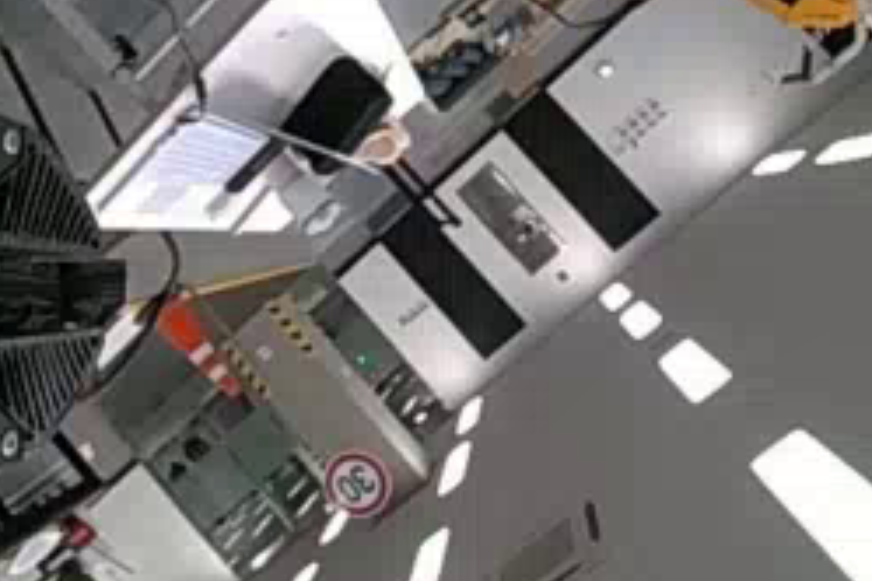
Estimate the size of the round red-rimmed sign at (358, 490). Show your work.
Actual span: about 43.6 cm
Opposite edges: (358, 453), (358, 516)
Span in the image = 516 - 453 = 63 px
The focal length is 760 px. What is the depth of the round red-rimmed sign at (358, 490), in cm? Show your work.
Distance = focal length * actual span / span in the image = 760 * 43.6 / 63 = 526.0 cm
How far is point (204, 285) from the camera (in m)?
5.81
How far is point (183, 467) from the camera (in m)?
9.43
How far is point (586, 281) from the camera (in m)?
9.62
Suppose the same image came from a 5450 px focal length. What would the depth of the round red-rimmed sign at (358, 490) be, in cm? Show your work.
Distance = focal length * actual span / span in the image = 5450 * 43.6 / 63 = 3771.7 cm
